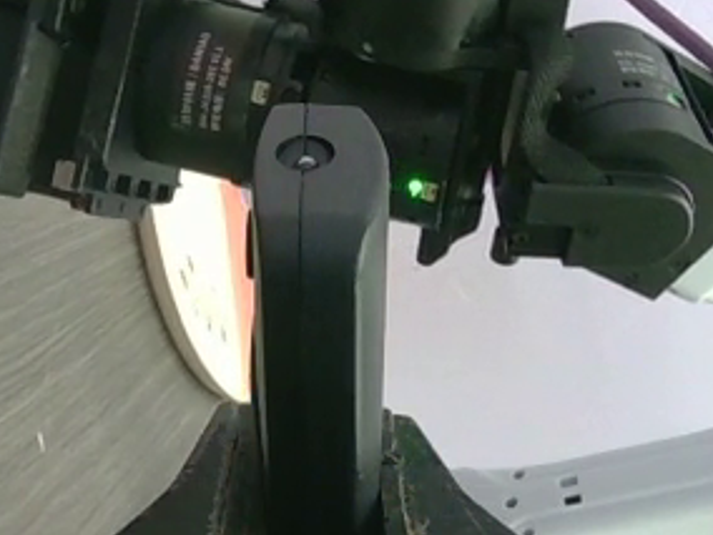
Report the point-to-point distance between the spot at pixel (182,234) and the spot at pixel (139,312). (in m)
0.088
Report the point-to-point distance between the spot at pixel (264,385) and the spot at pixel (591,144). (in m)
0.226
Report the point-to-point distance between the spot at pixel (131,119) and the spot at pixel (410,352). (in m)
0.527
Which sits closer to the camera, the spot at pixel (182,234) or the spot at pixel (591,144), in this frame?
spot at pixel (591,144)
